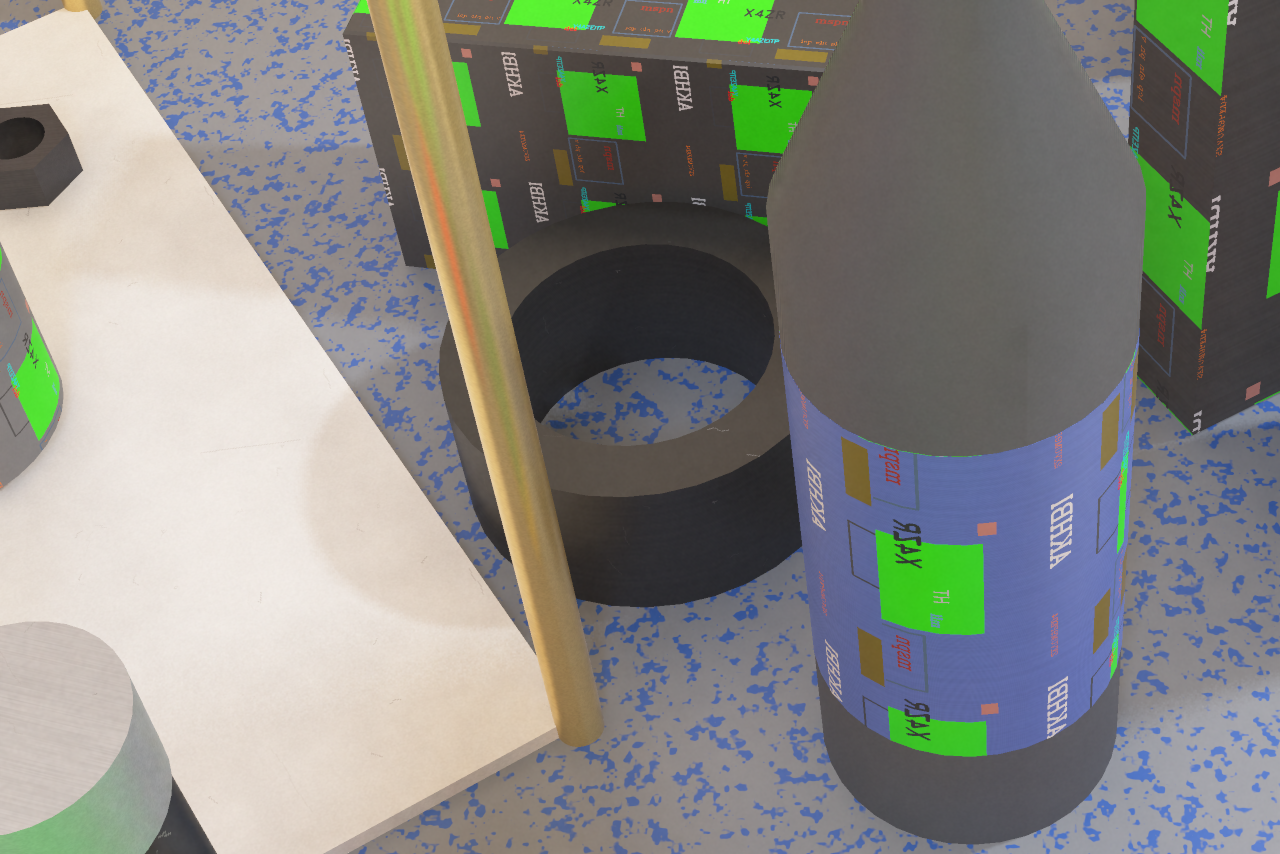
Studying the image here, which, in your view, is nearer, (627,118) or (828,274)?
(828,274)

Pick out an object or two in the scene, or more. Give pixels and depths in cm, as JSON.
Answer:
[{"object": "nut", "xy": [34, 157], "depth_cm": 77.6}]

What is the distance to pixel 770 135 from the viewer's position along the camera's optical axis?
0.669 metres

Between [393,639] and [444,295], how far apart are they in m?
0.172

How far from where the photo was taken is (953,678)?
53.9 cm

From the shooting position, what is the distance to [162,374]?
2.386 ft

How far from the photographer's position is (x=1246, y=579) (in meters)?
0.635

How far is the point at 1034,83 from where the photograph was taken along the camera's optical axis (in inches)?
17.19

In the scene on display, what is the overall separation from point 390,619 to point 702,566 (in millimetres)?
88

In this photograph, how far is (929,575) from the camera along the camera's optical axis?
51.1 centimetres

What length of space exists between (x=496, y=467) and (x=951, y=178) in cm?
14.7

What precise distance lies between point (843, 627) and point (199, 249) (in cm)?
30.4

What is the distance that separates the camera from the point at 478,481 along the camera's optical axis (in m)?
0.651

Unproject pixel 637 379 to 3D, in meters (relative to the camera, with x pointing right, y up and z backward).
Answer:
(-0.001, 0.014, -0.709)

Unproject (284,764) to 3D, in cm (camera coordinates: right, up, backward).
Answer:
(-9.4, -8.9, -62.6)

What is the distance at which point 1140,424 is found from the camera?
0.675 meters

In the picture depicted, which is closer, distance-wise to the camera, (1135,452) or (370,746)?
(370,746)

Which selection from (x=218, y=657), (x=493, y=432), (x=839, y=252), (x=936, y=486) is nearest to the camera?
(x=839, y=252)
